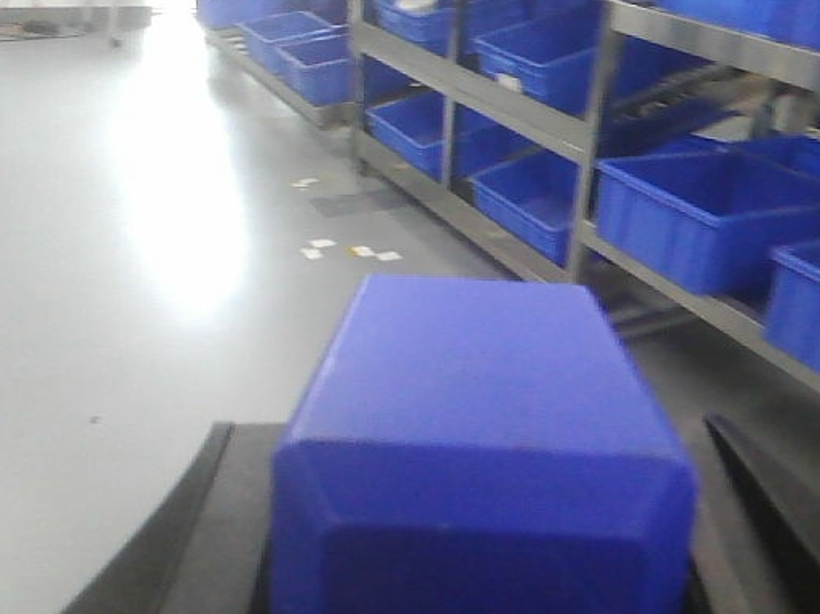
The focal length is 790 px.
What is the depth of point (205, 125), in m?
3.356
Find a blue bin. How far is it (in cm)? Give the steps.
Position in the image: (480, 466)
Edges: (273, 471), (693, 471)
Apparent size = 693 - 273 = 420 px
Real size ≈ 4.2 cm
Depth = focal length * real size / apparent size = 790 * 4.2 / 420 = 7.9 cm
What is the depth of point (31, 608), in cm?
126.2
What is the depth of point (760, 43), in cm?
141.3
